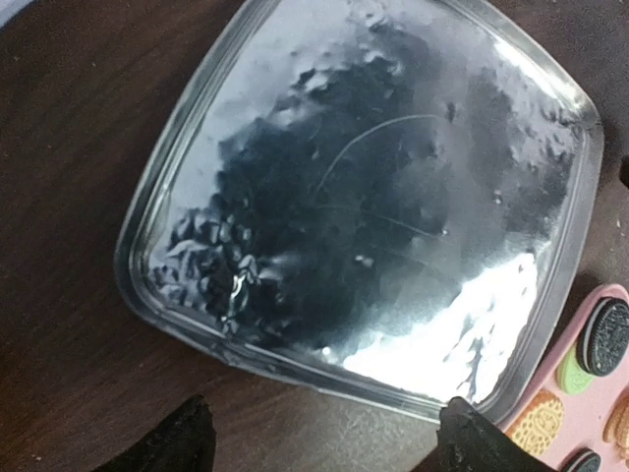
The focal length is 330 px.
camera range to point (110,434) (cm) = 10.9
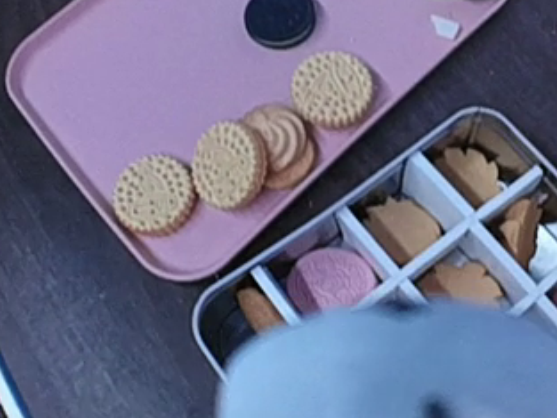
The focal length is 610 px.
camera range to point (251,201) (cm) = 33.3
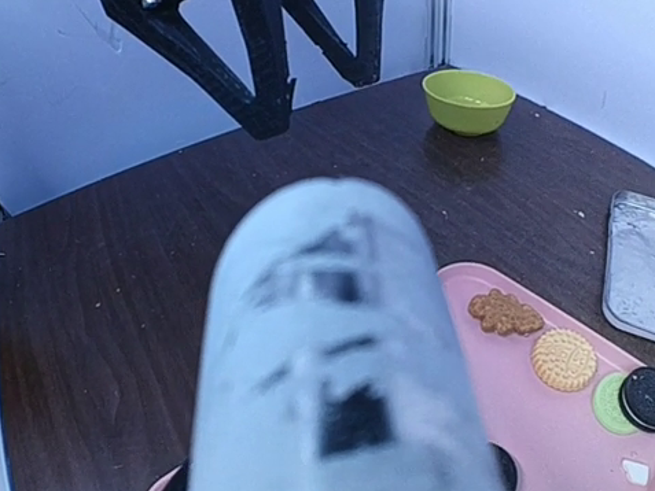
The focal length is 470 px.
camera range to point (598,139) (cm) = 52.1
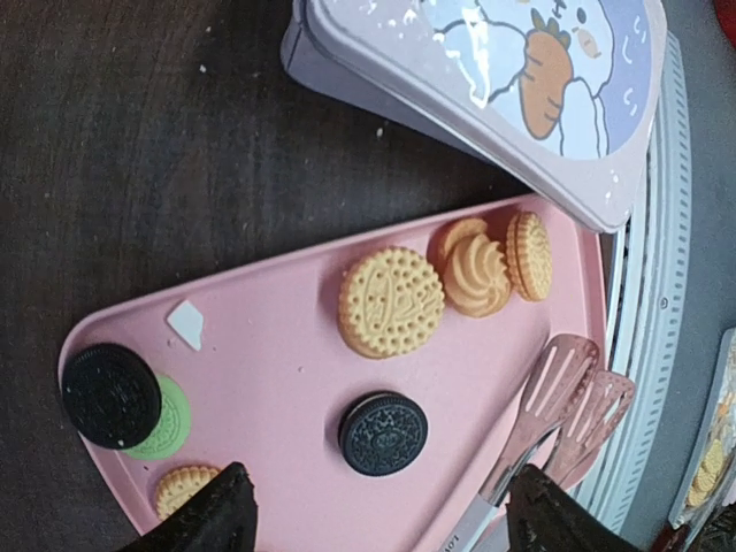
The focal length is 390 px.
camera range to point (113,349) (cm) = 13.1
